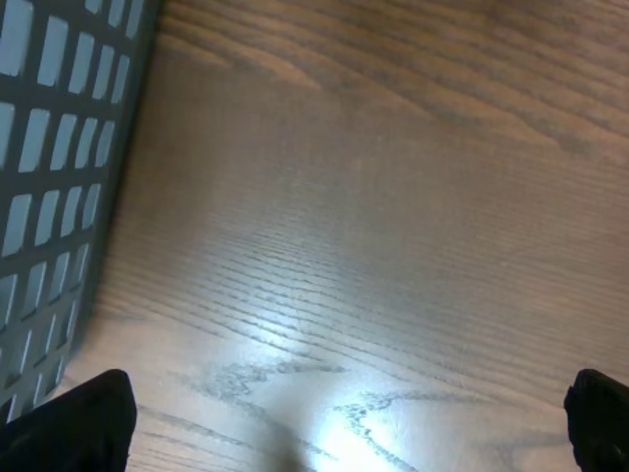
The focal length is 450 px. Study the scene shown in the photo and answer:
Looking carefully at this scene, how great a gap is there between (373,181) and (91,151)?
0.17m

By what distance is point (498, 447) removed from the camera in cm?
31.7

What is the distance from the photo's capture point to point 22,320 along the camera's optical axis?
0.737ft

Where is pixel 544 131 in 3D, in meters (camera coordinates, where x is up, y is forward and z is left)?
(0.068, 0.285, -0.151)

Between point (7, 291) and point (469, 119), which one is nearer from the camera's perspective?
point (7, 291)

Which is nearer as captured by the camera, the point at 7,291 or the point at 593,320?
the point at 7,291

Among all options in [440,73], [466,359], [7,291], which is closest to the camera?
[7,291]

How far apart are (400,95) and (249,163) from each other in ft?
0.35

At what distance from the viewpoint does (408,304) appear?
12.13 inches

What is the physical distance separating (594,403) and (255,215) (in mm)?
250

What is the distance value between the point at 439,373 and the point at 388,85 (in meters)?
0.20

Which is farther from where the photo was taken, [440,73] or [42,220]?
[440,73]

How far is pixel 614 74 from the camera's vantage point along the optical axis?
0.28 metres

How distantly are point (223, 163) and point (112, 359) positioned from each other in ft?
0.53

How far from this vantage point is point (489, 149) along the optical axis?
0.950 feet

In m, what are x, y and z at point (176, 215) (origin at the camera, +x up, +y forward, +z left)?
(0.014, 0.313, 0.093)

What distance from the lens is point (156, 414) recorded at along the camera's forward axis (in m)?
0.34

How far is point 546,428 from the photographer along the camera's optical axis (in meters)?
0.31

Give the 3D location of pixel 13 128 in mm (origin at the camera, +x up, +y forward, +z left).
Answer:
(40, 175, 112)

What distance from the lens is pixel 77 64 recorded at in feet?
0.67

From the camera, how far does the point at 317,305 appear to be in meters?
0.31

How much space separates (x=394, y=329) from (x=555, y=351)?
11.5 centimetres

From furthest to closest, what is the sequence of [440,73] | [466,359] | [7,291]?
[466,359], [440,73], [7,291]
